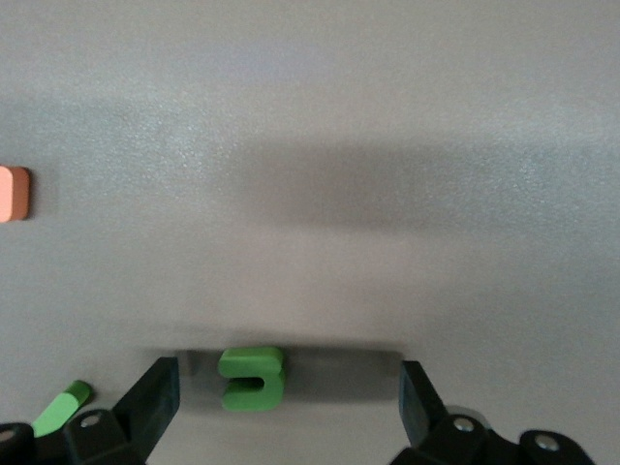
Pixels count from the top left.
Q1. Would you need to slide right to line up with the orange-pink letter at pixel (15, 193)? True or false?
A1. False.

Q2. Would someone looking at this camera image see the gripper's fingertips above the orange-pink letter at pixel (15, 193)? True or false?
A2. False.

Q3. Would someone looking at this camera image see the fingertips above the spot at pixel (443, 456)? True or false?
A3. True.

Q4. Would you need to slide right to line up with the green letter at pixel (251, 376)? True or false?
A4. False.

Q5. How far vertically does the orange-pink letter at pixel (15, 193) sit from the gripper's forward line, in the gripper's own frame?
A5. 8.0 centimetres up.

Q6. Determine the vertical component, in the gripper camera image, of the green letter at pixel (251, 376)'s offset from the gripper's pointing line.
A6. 1.1 centimetres up.

